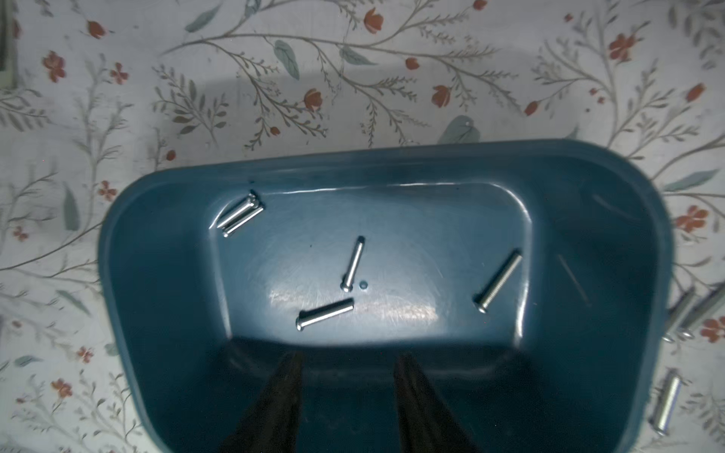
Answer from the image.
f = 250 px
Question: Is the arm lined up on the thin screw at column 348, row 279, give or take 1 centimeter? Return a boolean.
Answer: false

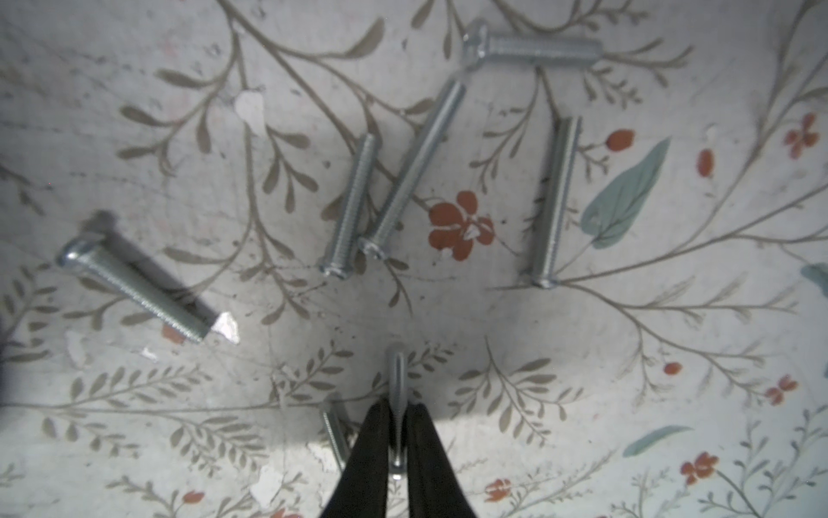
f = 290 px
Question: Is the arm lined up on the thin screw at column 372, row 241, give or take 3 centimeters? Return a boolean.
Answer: false

